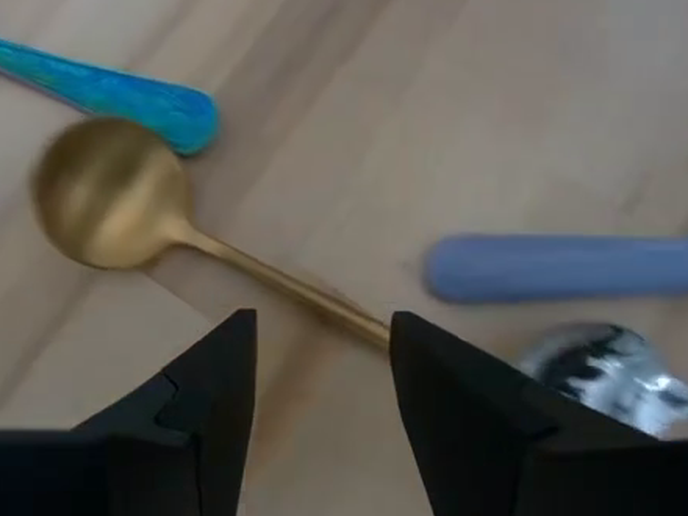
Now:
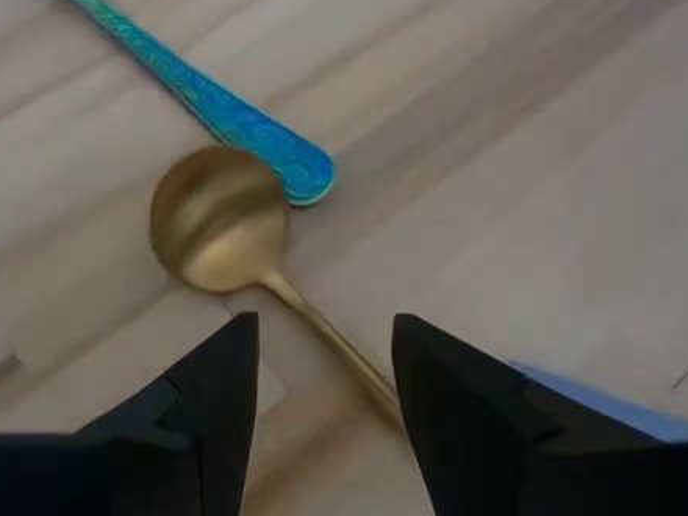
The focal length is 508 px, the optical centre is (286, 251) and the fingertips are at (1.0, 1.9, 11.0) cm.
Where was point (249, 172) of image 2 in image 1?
[126, 137]
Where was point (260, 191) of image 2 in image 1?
[143, 152]
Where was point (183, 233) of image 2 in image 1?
[77, 219]
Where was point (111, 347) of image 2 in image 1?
[54, 353]
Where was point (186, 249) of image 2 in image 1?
[86, 233]
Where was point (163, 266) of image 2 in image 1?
[70, 258]
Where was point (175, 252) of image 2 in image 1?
[75, 240]
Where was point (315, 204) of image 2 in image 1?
[205, 147]
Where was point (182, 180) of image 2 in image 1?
[54, 166]
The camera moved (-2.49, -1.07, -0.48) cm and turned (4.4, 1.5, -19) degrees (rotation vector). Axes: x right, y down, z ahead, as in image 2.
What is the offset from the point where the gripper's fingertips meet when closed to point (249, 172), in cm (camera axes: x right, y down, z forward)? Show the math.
Match in image 1: (126, 137)
Lens distortion: small
Corrected for the turn = (126, 137) rotated by (-4.4, -1.5, 19) degrees = (154, 129)
Parallax in x = 154 − 249 = -95 px
Pixels from centre = 154 − 286 = -132 px
Depth = (focal length × move right − pixels from centre × move ahead) / parallax = (508 × (-2.49) − (-132) × (-0.48)) / (-95) = (-1264.92 − 63.36) / (-95) = -1328.28 / (-95) = 14.0 cm
Right of the camera = (x − centre x) × depth / focal length = (249 − 286) × 14.0 / 508 = -1.0 cm
Down from the camera = (y − centre y) × depth / focal length = (172 − 251) × 14.0 / 508 = -2.2 cm
Offset = (right, down, depth) − fingertips = (-1.0, -2.2, 14.0) − (1.0, 1.9, 11.0) = (-2.0, -4.1, 3.0) cm
Would closing now pinch that exact spot? no
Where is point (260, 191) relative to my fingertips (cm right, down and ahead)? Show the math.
Match in image 1: (143, 152)
Lens distortion: small
Corrected for the turn = (143, 152) rotated by (-4.4, -1.5, 19) degrees = (165, 148)
Parallax in x = 165 − 260 = -95 px
Pixels from centre = 165 − 286 = -121 px
Depth = (focal length × move right − pixels from centre × move ahead) / parallax = (508 × (-2.49) − (-121) × (-0.48)) / (-95) = (-1264.92 − 58.08) / (-95) = -1323 / (-95) = 13.9 cm
Right of the camera = (x − centre x) × depth / focal length = (260 − 286) × 13.9 / 508 = -0.7 cm
Down from the camera = (y − centre y) × depth / focal length = (191 − 251) × 13.9 / 508 = -1.6 cm
Offset = (right, down, depth) − fingertips = (-0.7, -1.6, 13.9) − (1.0, 1.9, 11.0) = (-1.7, -3.5, 2.9) cm
Would closing now pinch that exact spot? no
